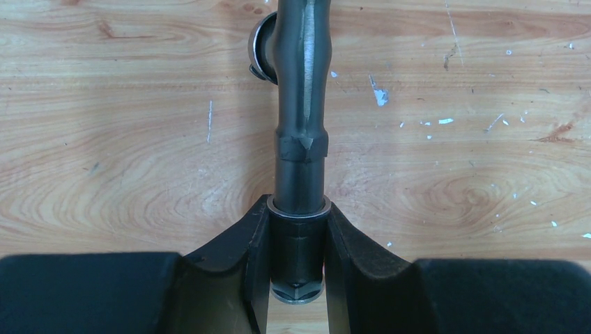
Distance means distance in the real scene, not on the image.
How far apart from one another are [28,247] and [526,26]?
0.981 ft

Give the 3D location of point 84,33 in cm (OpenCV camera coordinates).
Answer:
(-10.7, -6.7, 14.6)

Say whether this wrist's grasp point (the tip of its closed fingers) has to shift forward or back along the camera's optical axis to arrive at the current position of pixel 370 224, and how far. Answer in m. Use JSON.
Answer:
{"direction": "forward", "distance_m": 0.025}

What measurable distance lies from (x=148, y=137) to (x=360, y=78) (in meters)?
0.117

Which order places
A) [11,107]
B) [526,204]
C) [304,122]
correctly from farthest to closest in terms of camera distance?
[526,204], [11,107], [304,122]

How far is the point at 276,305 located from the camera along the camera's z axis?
17.4 cm

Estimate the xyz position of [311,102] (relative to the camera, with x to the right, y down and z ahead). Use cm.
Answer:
(0.3, -2.2, 10.0)

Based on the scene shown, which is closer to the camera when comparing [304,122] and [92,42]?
[304,122]

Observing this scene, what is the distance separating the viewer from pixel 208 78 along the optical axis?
0.155 metres

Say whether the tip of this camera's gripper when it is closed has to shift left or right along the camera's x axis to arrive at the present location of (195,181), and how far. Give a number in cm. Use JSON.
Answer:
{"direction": "left", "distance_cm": 5.6}

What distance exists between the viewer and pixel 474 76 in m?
0.171

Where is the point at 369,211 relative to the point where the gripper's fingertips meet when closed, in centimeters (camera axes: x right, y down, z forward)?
(4.0, 0.5, 2.4)

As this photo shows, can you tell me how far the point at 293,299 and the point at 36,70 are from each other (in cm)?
16.4

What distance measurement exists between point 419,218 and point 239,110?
120 millimetres

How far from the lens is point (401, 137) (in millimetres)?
171

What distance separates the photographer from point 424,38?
0.543ft

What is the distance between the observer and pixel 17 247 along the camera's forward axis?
0.154 m

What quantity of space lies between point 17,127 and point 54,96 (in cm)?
2.4

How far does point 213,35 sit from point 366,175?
0.111 m

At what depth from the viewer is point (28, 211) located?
153mm

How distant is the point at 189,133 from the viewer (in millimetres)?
158

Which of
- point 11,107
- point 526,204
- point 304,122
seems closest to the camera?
point 304,122

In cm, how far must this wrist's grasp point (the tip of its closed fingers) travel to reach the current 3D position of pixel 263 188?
2.7

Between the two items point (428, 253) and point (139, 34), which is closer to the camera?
point (139, 34)

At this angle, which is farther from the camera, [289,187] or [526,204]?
[526,204]

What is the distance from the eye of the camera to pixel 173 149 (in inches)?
6.20

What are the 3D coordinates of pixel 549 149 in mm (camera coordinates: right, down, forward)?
(152, -13, 182)
